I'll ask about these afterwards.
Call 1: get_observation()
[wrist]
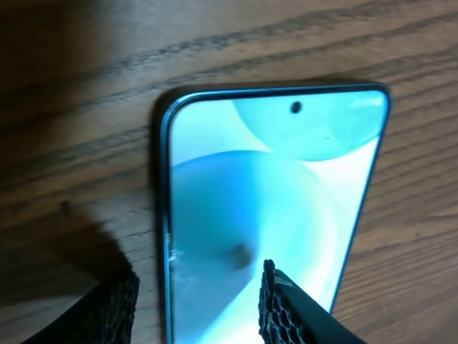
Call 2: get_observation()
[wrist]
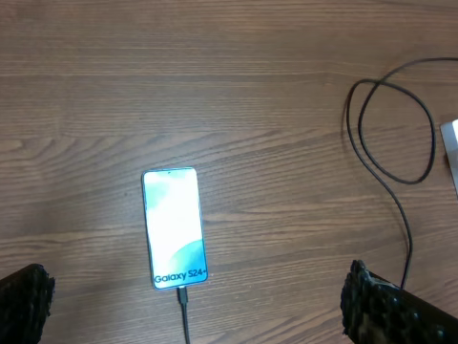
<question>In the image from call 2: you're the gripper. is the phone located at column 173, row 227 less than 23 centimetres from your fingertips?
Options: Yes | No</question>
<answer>No</answer>
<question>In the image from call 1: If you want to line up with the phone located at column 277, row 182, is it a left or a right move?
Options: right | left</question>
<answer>right</answer>
